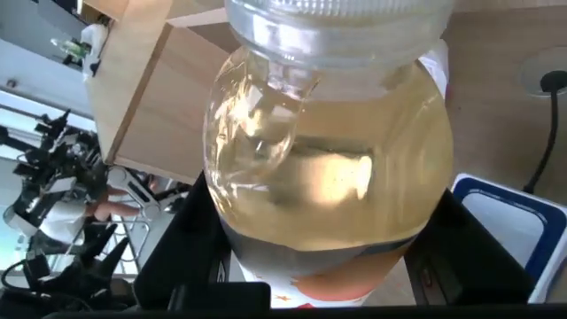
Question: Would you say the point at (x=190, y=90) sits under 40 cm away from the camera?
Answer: nope

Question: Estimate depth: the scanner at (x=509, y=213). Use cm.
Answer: 29.2 cm from the camera.

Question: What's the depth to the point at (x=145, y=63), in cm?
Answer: 64.4 cm, roughly.

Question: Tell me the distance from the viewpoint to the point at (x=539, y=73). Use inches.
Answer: The camera is 13.8 in from the point at (x=539, y=73).

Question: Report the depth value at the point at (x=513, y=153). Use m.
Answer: The depth is 0.339 m.

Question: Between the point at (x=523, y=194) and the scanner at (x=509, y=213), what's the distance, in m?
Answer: Around 0.023 m.

